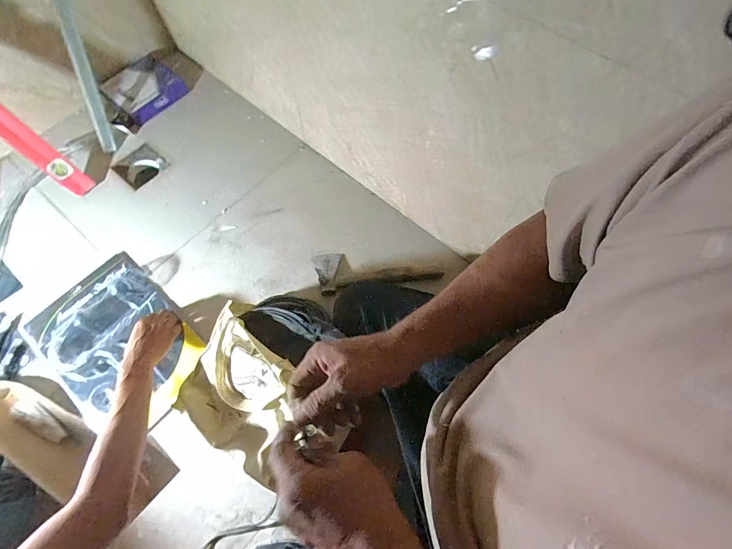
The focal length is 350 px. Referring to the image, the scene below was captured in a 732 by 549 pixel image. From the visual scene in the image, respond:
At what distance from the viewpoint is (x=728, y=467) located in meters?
0.143

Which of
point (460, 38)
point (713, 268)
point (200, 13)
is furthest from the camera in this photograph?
point (200, 13)

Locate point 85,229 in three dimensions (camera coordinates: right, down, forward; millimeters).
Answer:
(-720, -117, 906)

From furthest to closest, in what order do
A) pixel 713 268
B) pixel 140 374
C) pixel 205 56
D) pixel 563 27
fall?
pixel 205 56 → pixel 140 374 → pixel 563 27 → pixel 713 268

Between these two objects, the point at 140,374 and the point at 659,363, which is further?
the point at 140,374

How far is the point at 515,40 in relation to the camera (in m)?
0.432

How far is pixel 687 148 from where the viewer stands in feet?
0.653

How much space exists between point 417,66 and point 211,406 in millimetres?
715

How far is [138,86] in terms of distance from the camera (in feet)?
3.355

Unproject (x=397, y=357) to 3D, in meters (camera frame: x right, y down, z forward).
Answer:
(0.032, 0.084, 0.359)

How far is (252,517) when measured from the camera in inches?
26.70

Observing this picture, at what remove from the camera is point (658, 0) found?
32.7cm

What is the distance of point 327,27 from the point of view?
636 mm

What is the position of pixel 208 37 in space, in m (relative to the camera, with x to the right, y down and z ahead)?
(-0.423, -0.637, 0.948)

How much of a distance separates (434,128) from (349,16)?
0.745ft

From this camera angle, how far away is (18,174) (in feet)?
3.144

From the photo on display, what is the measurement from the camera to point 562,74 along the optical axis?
0.430m

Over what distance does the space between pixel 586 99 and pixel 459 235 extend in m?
0.422

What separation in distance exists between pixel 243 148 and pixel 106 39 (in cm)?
50.3

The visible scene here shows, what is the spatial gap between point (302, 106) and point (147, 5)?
58.1 centimetres

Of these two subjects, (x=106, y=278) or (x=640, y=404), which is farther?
(x=106, y=278)

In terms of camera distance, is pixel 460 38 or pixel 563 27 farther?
pixel 460 38

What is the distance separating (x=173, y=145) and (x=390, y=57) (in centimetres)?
73.8
